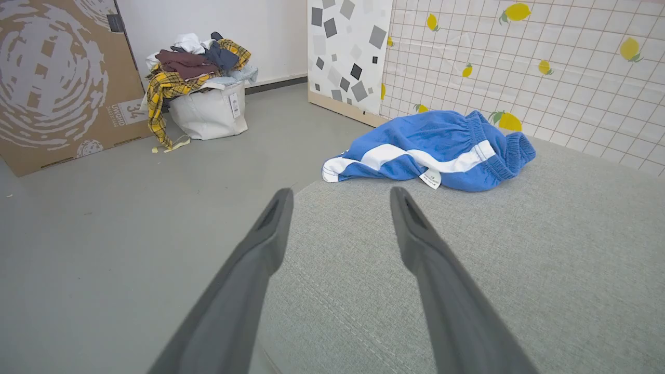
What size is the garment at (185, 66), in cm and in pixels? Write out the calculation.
True size: about 21.2 cm
Endpoints: (161, 63), (216, 70)
Size in the image = sqrt((216 - 161)^2 + (70 - 63)^2) = 55 px
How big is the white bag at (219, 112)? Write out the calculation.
True size: about 31.7 cm
Endpoints: (176, 123), (244, 106)
Size in the image = sqrt((244 - 176)^2 + (123 - 106)^2) = 70 px
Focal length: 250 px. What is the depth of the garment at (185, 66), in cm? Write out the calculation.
Depth = focal length * true size / size in the image = 250 * 21.2 / 55 = 96.4 cm
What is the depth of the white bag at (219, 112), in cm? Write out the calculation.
Depth = focal length * true size / size in the image = 250 * 31.7 / 70 = 113.2 cm
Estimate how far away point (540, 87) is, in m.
0.795
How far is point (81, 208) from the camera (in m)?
0.834
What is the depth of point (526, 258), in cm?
23.1
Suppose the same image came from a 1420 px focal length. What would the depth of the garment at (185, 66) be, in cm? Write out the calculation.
Depth = focal length * true size / size in the image = 1420 * 21.2 / 55 = 547.3 cm
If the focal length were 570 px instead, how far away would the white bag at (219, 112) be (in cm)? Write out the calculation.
Depth = focal length * true size / size in the image = 570 * 31.7 / 70 = 258.1 cm
